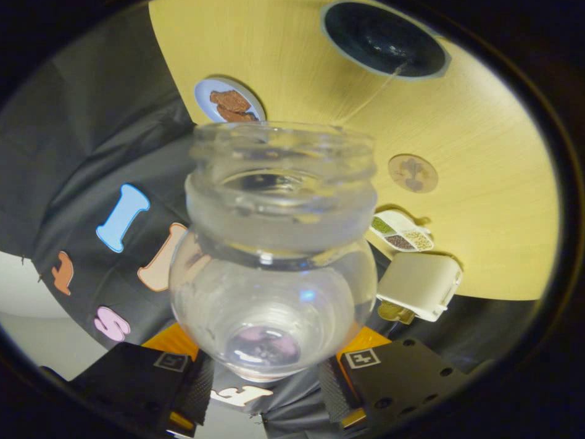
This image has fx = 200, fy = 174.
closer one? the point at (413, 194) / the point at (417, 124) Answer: point at (417, 124)
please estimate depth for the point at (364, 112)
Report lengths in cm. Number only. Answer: 24.9
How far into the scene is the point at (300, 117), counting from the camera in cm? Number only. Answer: 33.4
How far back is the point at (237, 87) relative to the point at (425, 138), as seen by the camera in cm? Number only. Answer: 6.8
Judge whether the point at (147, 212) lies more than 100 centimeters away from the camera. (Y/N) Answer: N
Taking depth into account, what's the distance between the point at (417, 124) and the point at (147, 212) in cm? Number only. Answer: 82.5
